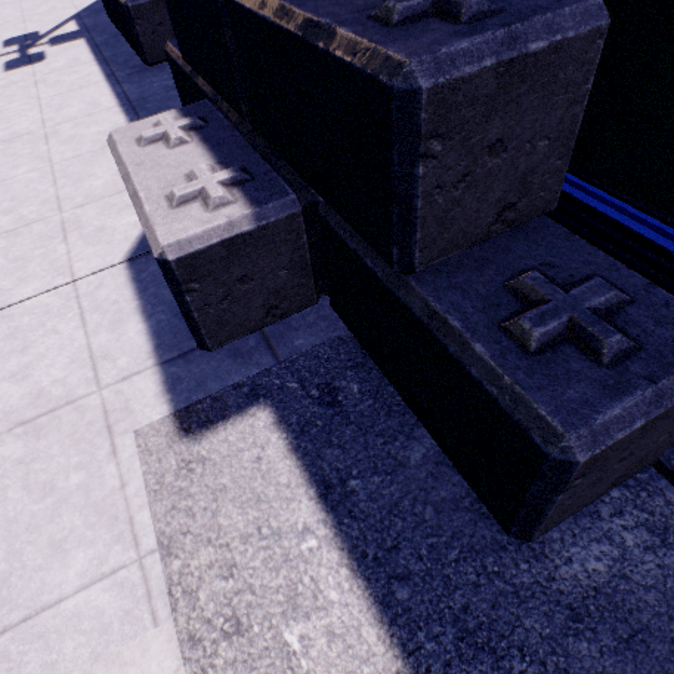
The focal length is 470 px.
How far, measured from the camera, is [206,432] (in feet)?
10.3

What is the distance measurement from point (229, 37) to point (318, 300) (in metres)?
1.89

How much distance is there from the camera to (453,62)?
1.60 m

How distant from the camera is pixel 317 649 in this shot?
2356 millimetres

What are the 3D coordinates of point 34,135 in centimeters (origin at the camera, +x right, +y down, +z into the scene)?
(-421, -281, 617)

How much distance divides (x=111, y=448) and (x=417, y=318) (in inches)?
88.1

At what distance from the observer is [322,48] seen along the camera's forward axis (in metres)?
1.91

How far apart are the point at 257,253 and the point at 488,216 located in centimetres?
142

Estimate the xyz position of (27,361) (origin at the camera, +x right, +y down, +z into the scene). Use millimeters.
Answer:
(-2417, 183, 3574)

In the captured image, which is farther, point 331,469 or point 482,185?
point 331,469

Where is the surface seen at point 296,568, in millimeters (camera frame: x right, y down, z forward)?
(-224, 1216, 2586)

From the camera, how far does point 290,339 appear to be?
11.8 feet

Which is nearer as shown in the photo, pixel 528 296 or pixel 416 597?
pixel 528 296

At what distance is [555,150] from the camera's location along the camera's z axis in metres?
2.13

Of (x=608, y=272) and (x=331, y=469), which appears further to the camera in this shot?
(x=331, y=469)

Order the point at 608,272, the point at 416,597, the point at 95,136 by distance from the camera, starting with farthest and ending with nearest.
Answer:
the point at 95,136 > the point at 416,597 > the point at 608,272

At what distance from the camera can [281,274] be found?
3180 mm

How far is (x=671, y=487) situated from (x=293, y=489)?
2.07 m

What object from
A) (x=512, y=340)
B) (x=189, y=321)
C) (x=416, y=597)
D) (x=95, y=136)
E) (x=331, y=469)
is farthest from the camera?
(x=95, y=136)

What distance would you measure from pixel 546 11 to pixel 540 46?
0.53 feet

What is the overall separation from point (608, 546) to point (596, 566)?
5.2 inches

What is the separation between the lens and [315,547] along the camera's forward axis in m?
2.65

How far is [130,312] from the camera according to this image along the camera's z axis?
3.81 meters
